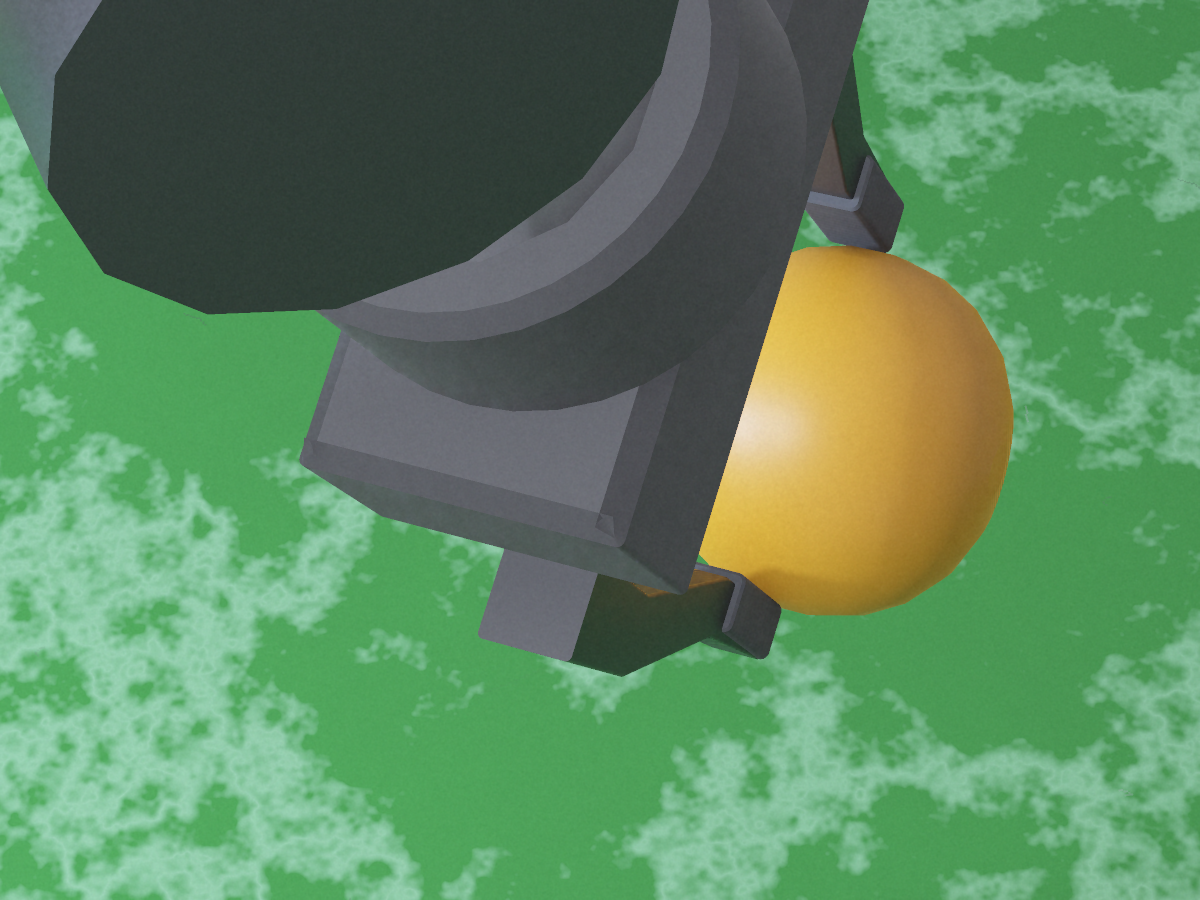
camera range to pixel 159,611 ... 81.1 cm.
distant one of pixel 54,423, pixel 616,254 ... Pixel 54,423.
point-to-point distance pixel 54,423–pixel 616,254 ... 43.2 cm.
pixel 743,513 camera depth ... 59.1 cm.
